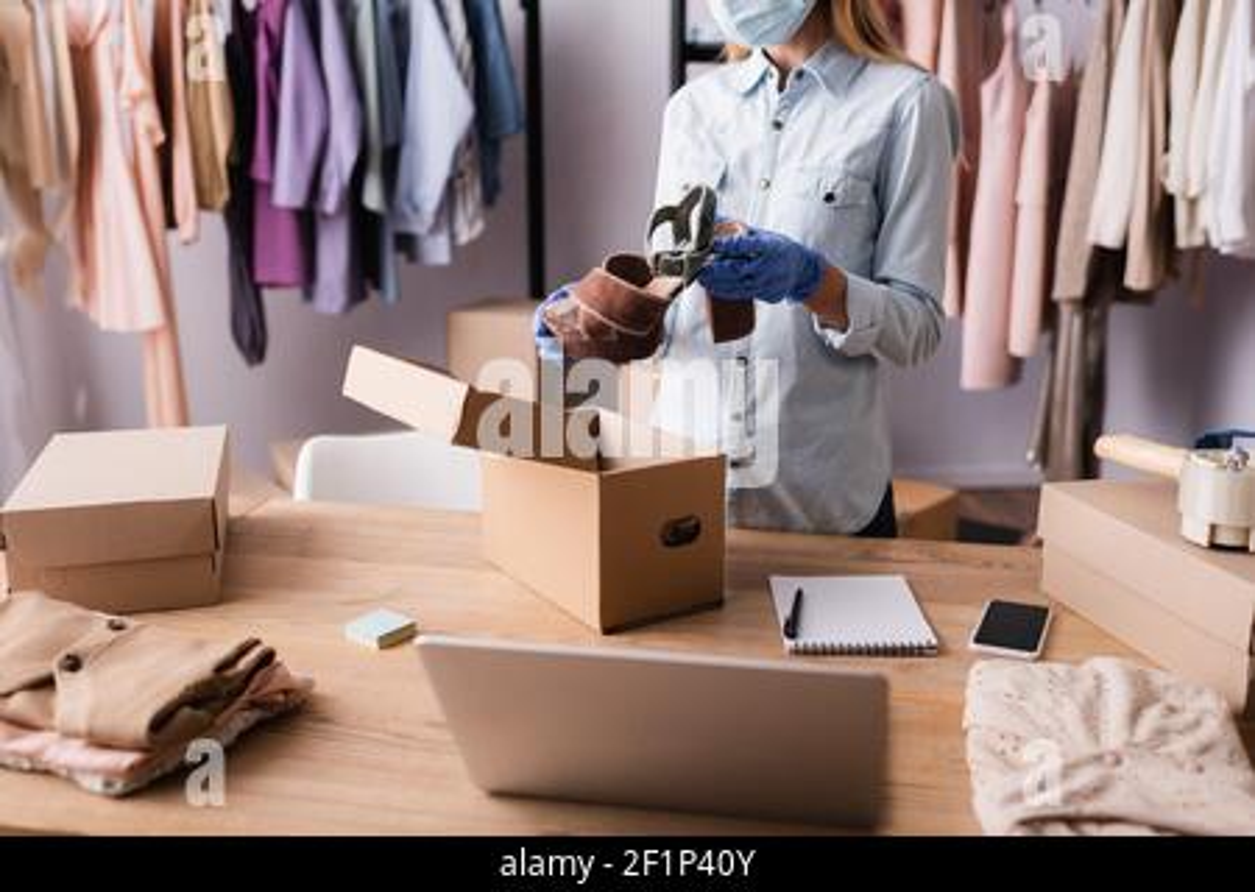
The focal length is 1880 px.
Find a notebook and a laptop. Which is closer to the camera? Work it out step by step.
Notebook: pixel (854, 617), depth ≈ 170.8 cm
Laptop: pixel (665, 731), depth ≈ 136.6 cm
Comparison: 136.6 < 170.8
Answer: laptop
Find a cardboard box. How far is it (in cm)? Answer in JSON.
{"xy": [573, 497], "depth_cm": 168.1}
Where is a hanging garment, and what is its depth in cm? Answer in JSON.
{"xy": [1038, 210], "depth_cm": 342.4}
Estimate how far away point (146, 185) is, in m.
3.198
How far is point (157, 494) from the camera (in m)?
1.746
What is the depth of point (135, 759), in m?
1.431
